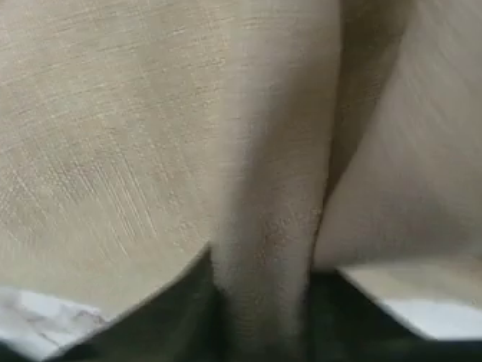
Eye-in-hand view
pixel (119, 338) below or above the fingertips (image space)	below
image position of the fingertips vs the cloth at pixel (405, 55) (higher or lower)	lower
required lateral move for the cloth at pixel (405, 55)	right
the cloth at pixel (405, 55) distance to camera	134 millimeters
